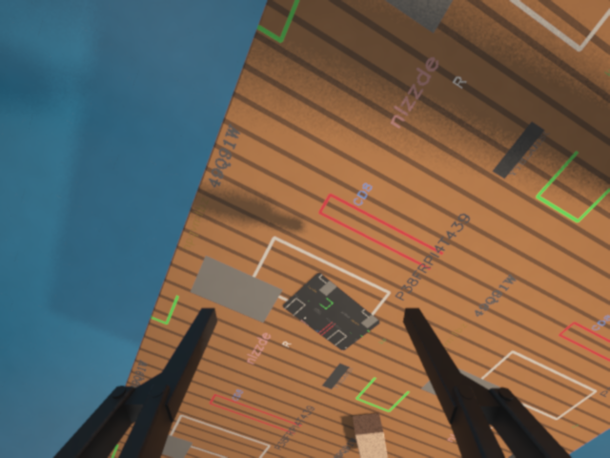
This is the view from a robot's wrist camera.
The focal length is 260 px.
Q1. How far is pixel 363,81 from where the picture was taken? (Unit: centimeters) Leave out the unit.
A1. 18.5

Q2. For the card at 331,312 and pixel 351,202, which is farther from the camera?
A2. card at 331,312

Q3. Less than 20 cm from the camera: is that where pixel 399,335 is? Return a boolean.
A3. false

